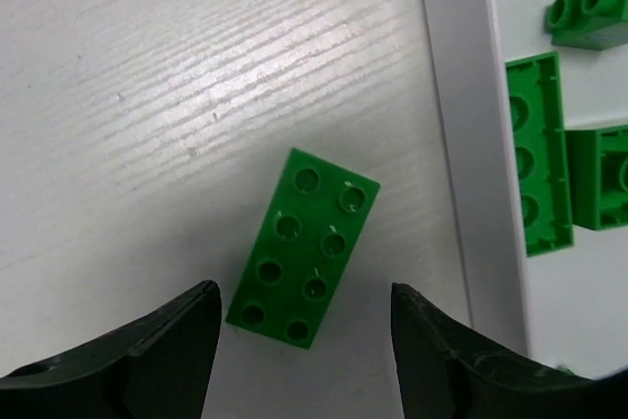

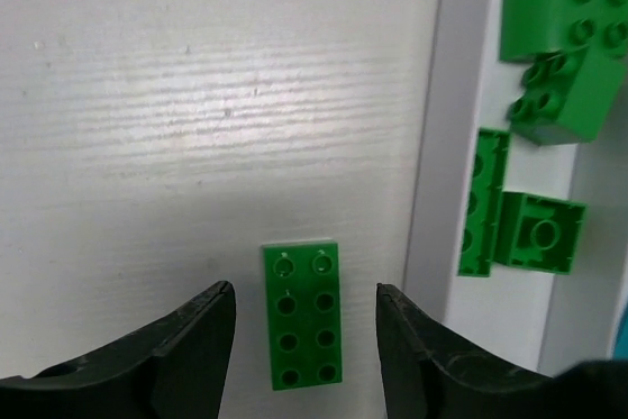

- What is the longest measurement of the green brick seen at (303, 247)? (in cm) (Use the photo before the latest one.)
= 6.2
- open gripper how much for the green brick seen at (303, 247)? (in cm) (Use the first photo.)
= 3.1
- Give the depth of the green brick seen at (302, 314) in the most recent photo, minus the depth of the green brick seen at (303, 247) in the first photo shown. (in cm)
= 3.7
